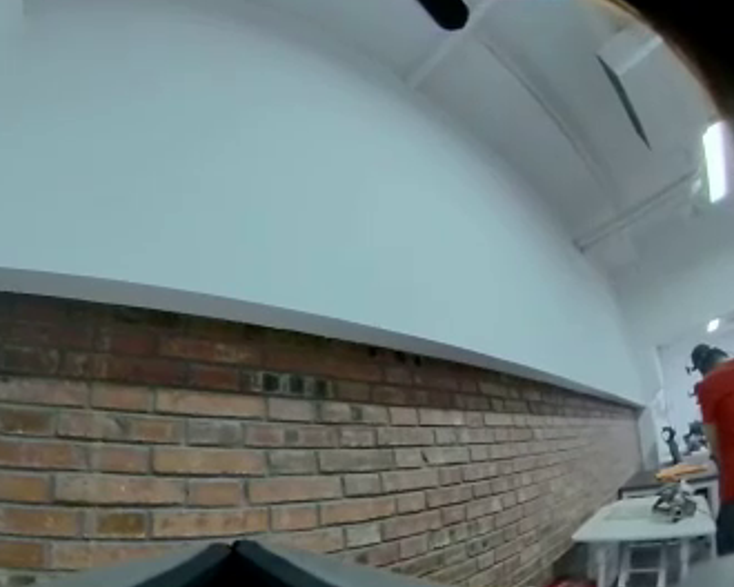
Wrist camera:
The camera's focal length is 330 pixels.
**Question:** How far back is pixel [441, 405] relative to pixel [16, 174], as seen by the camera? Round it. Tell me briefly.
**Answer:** About 69 centimeters.

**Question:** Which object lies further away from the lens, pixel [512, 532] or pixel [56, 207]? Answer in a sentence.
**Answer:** That's pixel [512, 532].

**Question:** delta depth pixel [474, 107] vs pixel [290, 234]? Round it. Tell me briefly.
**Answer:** 165 centimeters farther.

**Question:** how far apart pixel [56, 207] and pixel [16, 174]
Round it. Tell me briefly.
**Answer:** 11 centimeters or so.

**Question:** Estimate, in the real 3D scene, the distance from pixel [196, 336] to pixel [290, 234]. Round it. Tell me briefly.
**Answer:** approx 30 centimeters

